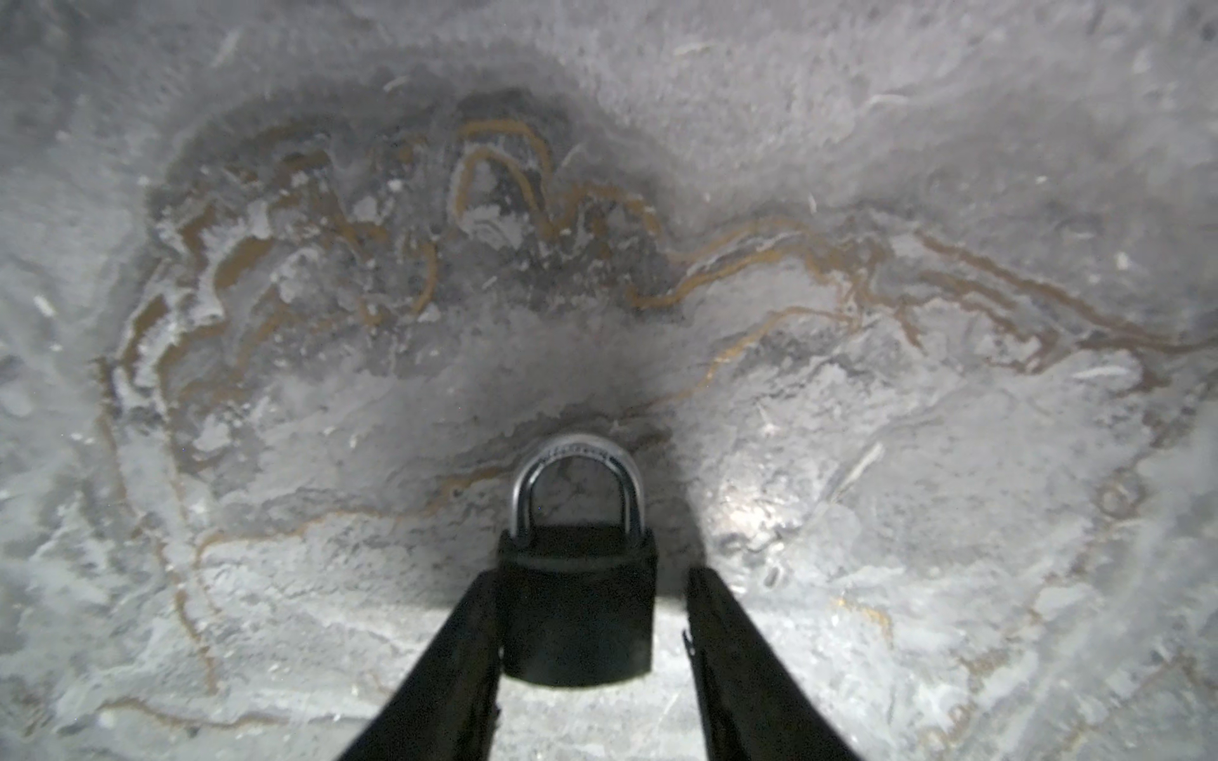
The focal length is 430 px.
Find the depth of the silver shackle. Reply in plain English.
That's 88 millimetres.
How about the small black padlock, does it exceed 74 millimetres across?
no
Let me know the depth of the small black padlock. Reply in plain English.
Approximately 79 millimetres.
